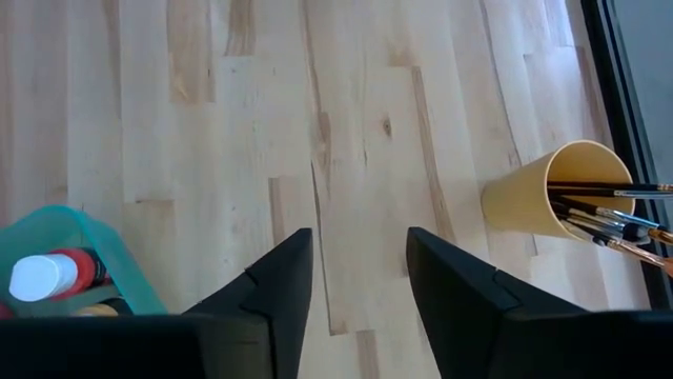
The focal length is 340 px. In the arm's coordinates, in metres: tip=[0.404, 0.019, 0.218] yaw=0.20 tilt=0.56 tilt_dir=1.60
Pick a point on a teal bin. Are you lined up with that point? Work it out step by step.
Teal bin: at (57, 226)
Where the gripper would land: (321, 250)
Error right in the picture ~ -0.214 m
Error up in the picture ~ 0.016 m
Picture right, in the arm's axes = (cos(yaw), sin(yaw)) = (cos(0.20), sin(0.20)) = (0.980, 0.199)
Picture up, in the arm's axes = (-sin(yaw), cos(yaw)) = (-0.199, 0.980)
Move = error right * picture right + error up * picture up = -0.214 * (0.980, 0.199) + 0.016 * (-0.199, 0.980) = (-0.213, -0.027) m
Target = tip + move = (0.404, 0.019) + (-0.213, -0.027) = (0.191, -0.008) m
Length of the move = sqrt((-0.213)**2 + (-0.027)**2) = 0.215 m
Lined up (within 0.02 m)? 0.215 >= 0.02, so no
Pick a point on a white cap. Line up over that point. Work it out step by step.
White cap: at (43, 273)
Where the gripper would land: (321, 250)
Error right in the picture ~ -0.175 m
Error up in the picture ~ -0.016 m
Picture right, in the arm's axes = (cos(yaw), sin(yaw)) = (cos(0.20), sin(0.20)) = (0.980, 0.199)
Picture up, in the arm's axes = (-sin(yaw), cos(yaw)) = (-0.199, 0.980)
Move = error right * picture right + error up * picture up = -0.175 * (0.980, 0.199) + (-0.016) * (-0.199, 0.980) = (-0.168, -0.051) m
Target = tip + move = (0.404, 0.019) + (-0.168, -0.051) = (0.236, -0.032) m
Length of the move = sqrt((-0.168)**2 + (-0.051)**2) = 0.176 m
Lined up before moving (within 0.02 m)? 0.176 >= 0.02, so no
